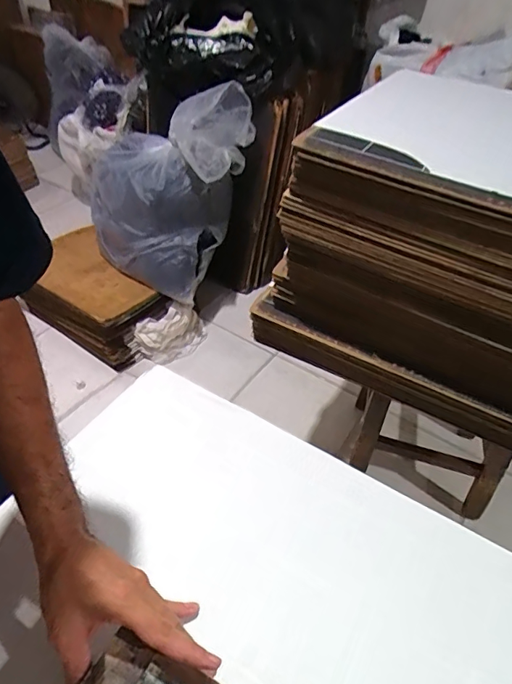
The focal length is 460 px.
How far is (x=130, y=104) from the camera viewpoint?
2.190 m

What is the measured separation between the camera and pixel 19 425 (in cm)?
39.9

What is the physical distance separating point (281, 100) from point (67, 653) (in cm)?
172.1

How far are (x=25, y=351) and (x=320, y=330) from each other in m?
0.645

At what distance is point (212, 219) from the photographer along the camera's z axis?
1704 mm

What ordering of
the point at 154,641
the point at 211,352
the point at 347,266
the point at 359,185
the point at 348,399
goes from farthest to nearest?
the point at 211,352 > the point at 348,399 > the point at 347,266 > the point at 359,185 > the point at 154,641

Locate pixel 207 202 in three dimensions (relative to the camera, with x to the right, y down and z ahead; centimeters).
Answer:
(-17.5, -50.5, 168.0)

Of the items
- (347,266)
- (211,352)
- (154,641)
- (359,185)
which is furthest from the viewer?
(211,352)

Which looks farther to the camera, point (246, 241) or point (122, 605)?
point (246, 241)

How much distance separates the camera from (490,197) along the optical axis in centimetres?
66.4

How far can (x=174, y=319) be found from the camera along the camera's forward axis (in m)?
1.801

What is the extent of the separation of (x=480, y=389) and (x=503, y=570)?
1.296 feet

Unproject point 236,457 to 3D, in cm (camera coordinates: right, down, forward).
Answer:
(-2.6, 15.2, 60.9)

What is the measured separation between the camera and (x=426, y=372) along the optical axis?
87.4 cm

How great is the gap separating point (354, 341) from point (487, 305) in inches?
10.28

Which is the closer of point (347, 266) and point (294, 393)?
point (347, 266)

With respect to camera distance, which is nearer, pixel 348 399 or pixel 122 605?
pixel 122 605

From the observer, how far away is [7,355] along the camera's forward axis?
38.9 centimetres

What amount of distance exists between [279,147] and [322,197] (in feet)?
3.685

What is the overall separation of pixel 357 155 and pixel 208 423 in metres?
0.479

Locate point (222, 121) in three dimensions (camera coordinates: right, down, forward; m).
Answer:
(-0.118, -0.770, 1.624)

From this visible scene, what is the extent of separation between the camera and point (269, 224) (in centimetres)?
193.8

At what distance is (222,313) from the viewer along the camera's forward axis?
1.973m
